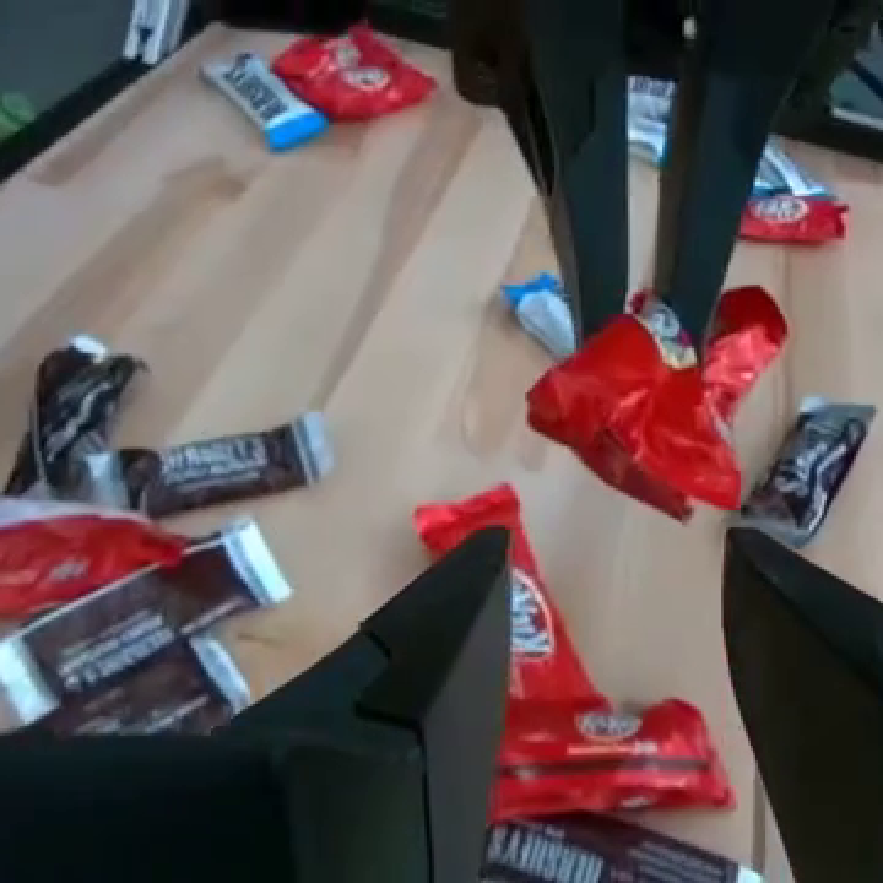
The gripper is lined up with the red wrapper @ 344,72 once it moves 13.3 centimetres to the left and 9.1 centimetres up.
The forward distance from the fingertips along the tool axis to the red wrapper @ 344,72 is 39.4 centimetres.
